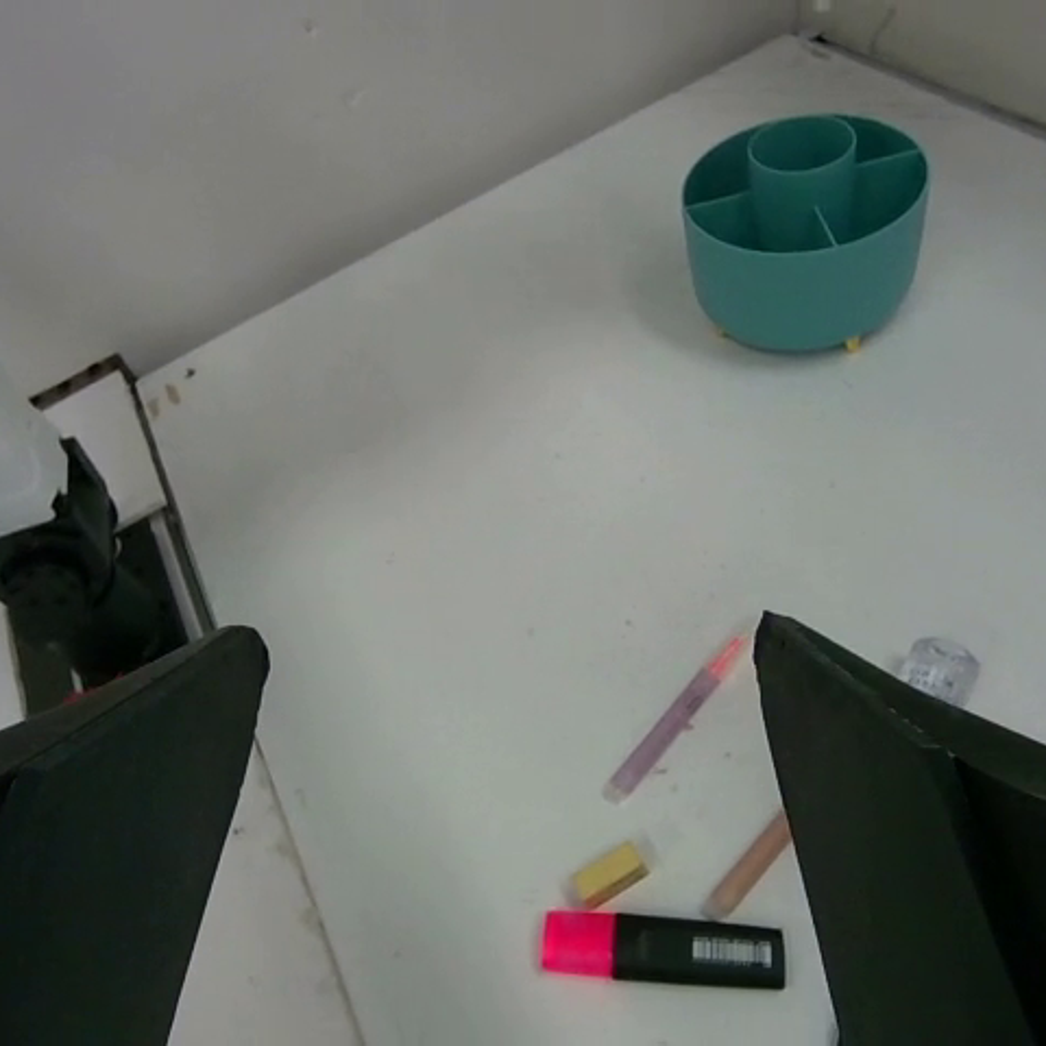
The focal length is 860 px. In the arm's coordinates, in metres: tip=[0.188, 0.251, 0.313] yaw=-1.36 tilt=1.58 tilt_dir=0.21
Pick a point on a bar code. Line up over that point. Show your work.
Bar code: at (711, 949)
Where the gripper would land: (680, 1004)
Gap right in the image ≈ 0.017 m
Gap up in the image ≈ 0.018 m
Image right, in the arm's axes = (cos(yaw), sin(yaw)) = (cos(-1.36), sin(-1.36)) = (0.209, -0.978)
Image up, in the arm's axes = (-sin(yaw), cos(yaw)) = (0.978, 0.209)
Move = gap right · image right + gap up · image up = 0.017 · (0.209, -0.978) + 0.018 · (0.978, 0.209) = (0.021, -0.013) m
Target = tip + move = (0.188, 0.251) + (0.021, -0.013) = (0.209, 0.238) m
Length of the move = √(0.021² + (-0.013)²) = 0.025 m
Lined up before the move (within 0.02 m)? 0.025 ≥ 0.02, so no
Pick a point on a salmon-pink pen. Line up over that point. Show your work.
Salmon-pink pen: at (700, 687)
Where the gripper would land: (680, 1004)
Gap right in the image ≈ 0.027 m
Gap up in the image ≈ 0.145 m
Image right, in the arm's axes = (cos(yaw), sin(yaw)) = (cos(-1.36), sin(-1.36)) = (0.209, -0.978)
Image up, in the arm's axes = (-sin(yaw), cos(yaw)) = (0.978, 0.209)
Move = gap right · image right + gap up · image up = 0.027 · (0.209, -0.978) + 0.145 · (0.978, 0.209) = (0.147, 0.004) m
Target = tip + move = (0.188, 0.251) + (0.147, 0.004) = (0.335, 0.255) m
Length of the move = √(0.147² + 0.004²) = 0.147 m
Lined up before the move (within 0.02 m)? 0.147 ≥ 0.02, so no
